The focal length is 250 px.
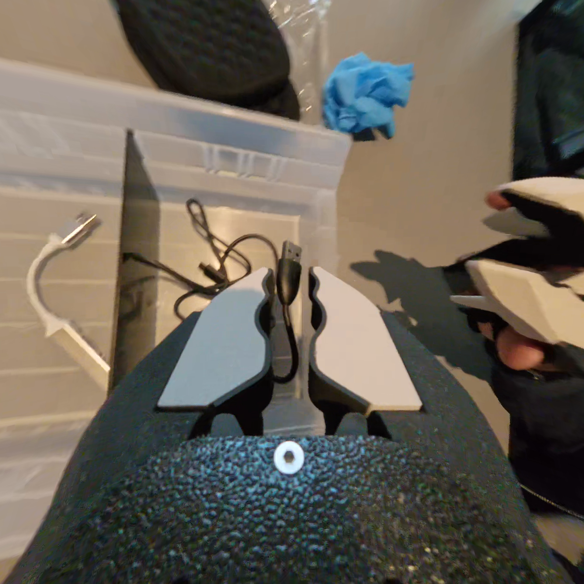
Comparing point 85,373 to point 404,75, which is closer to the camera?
point 85,373

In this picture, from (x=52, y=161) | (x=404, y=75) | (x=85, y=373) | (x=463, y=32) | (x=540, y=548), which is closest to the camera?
(x=540, y=548)

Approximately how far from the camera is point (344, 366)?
7.2 centimetres

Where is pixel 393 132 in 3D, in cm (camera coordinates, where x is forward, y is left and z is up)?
(30.3, -12.5, 19.7)

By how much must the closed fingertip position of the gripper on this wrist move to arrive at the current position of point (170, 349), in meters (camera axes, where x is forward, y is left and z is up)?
(-0.065, 0.038, -0.030)

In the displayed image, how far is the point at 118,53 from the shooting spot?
0.753 ft

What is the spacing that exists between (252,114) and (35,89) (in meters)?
0.108

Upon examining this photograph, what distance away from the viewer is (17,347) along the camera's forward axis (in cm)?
18.3

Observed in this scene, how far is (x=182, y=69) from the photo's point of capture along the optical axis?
0.687ft

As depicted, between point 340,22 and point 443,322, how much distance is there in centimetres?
39.5

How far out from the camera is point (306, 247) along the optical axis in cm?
23.5

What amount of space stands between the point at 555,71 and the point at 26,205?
1040 millimetres

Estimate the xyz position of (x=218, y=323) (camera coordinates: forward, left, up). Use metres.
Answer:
(0.088, 0.026, -0.011)

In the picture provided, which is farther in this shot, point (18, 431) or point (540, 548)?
point (18, 431)

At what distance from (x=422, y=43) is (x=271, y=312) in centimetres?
43.8

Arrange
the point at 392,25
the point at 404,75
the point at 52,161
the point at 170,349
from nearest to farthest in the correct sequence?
1. the point at 170,349
2. the point at 52,161
3. the point at 404,75
4. the point at 392,25

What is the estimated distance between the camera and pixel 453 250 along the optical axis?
314mm

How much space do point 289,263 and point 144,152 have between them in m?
0.129

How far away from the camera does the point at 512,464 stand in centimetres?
39.2

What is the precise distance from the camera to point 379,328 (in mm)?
86

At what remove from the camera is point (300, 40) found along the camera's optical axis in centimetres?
28.1

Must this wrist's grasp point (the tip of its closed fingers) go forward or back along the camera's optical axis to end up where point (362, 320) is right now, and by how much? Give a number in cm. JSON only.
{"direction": "back", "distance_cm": 5.4}

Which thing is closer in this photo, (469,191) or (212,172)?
(212,172)

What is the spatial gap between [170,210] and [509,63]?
576mm

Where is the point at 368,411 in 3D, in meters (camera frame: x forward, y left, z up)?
(0.062, -0.019, -0.030)

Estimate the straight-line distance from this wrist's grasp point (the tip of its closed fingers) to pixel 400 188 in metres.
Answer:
0.241

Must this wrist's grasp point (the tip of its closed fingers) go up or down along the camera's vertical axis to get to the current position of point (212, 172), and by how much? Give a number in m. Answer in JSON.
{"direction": "up", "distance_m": 0.080}
